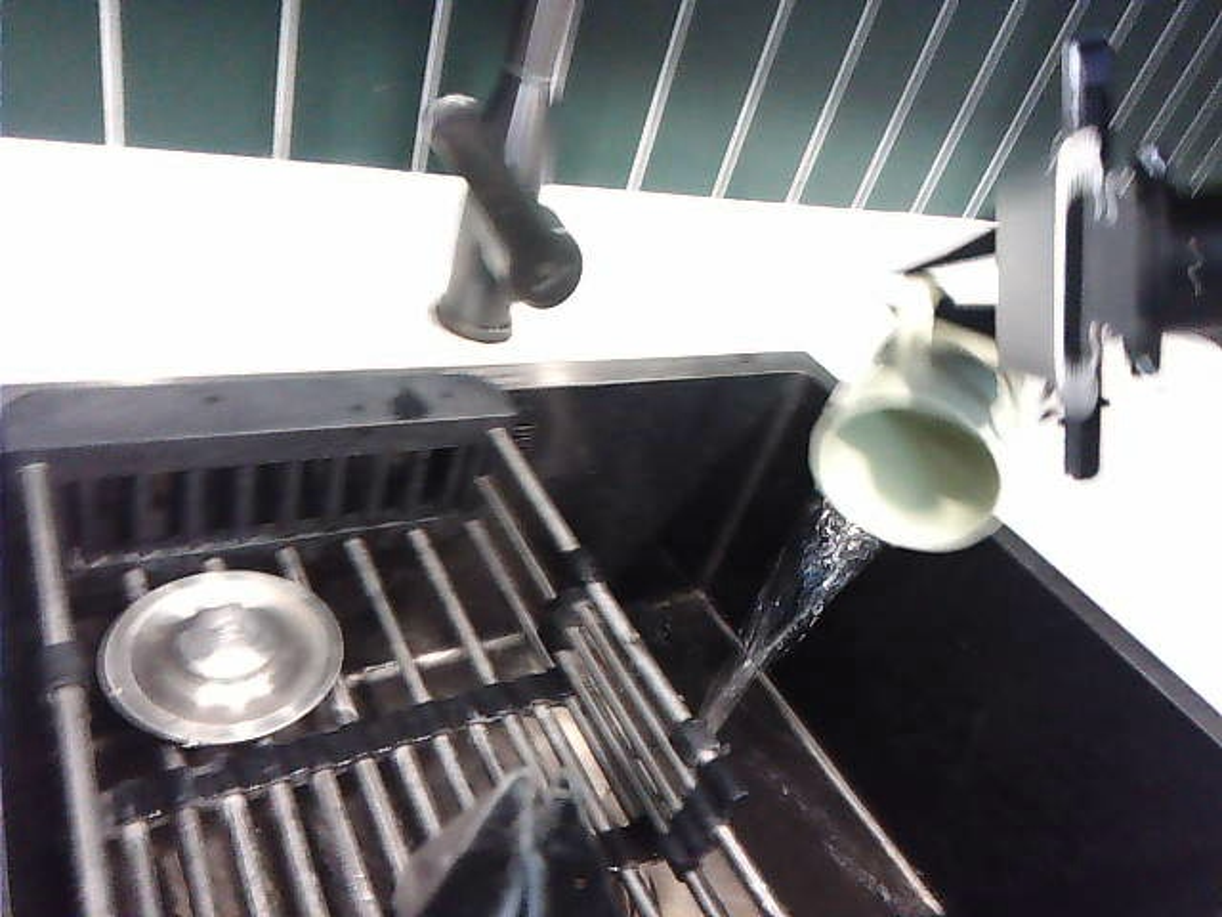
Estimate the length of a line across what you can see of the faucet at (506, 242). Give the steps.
Actual size ≈ 14.1 cm
Edge pixels: (505, 68), (507, 339)
Apparent size = √((507 − 505)² + (339 − 68)²) = 271 px
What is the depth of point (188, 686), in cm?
33.0
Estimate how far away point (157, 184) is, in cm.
43.1
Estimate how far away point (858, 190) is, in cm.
70.6
